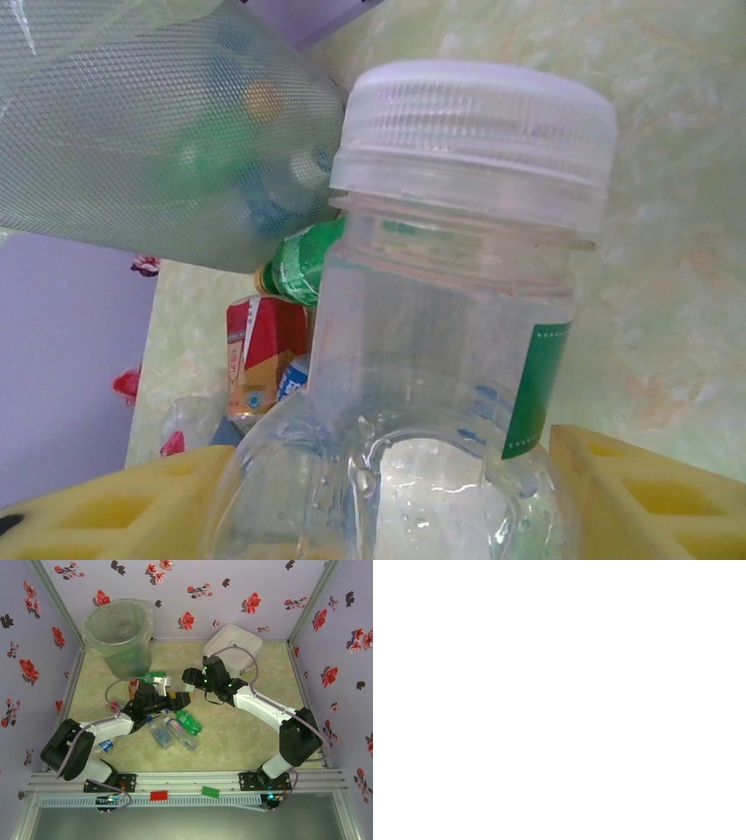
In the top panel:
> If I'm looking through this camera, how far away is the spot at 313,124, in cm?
36.4 centimetres
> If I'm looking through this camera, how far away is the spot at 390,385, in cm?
6.6 centimetres
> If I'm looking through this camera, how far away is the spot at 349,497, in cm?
6.2 centimetres
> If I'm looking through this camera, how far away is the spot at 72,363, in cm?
59.6 centimetres
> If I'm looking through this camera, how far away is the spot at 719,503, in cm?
6.1 centimetres
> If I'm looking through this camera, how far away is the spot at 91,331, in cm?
61.7 centimetres
